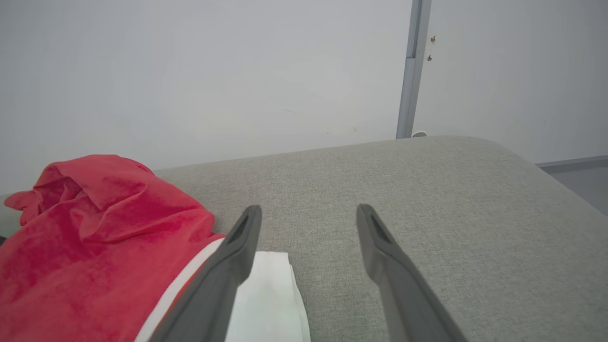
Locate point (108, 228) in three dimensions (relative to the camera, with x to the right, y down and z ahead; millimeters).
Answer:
(-184, 56, 217)

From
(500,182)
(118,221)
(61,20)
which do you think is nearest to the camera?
(118,221)

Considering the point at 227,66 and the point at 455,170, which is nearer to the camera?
the point at 455,170

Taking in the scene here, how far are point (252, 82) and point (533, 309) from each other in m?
0.509

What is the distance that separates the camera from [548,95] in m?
0.609

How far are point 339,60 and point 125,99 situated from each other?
0.454 m

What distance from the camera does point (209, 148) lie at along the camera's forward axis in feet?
1.839

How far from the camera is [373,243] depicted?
8.1 cm

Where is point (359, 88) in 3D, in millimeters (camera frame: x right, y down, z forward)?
(122, -178, 513)

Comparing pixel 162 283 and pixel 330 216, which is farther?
pixel 330 216

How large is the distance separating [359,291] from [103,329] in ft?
0.609

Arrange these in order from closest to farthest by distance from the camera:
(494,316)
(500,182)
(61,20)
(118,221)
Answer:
(494,316) → (118,221) → (500,182) → (61,20)

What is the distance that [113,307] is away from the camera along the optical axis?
0.169 metres

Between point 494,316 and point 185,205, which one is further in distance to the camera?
point 185,205

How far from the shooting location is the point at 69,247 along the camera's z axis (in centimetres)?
20.8

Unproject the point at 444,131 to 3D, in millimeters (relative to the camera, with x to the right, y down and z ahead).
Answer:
(389, -105, 646)

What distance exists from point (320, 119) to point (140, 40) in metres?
0.383

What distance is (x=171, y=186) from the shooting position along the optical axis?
0.823 feet

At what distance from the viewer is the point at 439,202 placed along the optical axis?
262 millimetres

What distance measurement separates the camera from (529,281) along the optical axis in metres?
0.179

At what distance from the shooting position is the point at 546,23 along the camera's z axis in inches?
20.05

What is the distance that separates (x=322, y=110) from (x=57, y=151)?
0.624 metres

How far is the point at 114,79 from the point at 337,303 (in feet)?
1.857
